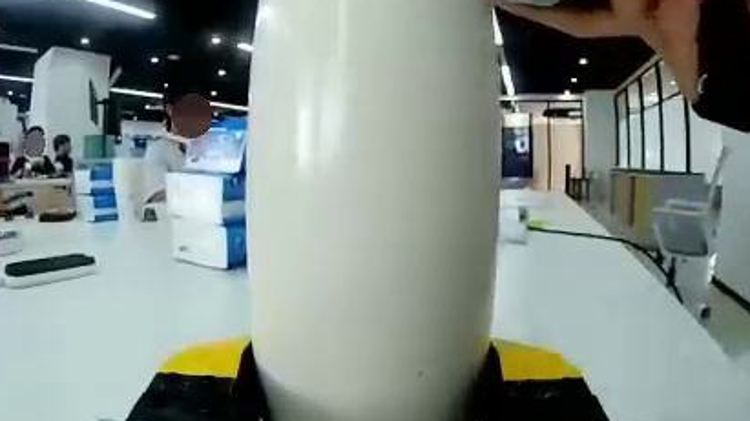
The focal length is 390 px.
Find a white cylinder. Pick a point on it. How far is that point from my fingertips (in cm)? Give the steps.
Where the fingertips would meet: pixel (375, 315), depth ≈ 12.4 cm
White cylinder: pixel (373, 86), depth ≈ 6.9 cm
Forward = object depth − fingertip depth = 6.9 − 12.4 = -5.5 cm
Right of the fingertips ≈ 0.1 cm
Down from the fingertips ≈ -6.5 cm
Distance = √(forward² + right² + down²) = √((-5.5)² + 0.1² + (-6.5)²) = 8.5 cm
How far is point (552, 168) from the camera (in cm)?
570.4
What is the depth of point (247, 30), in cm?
503.4
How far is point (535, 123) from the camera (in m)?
5.703
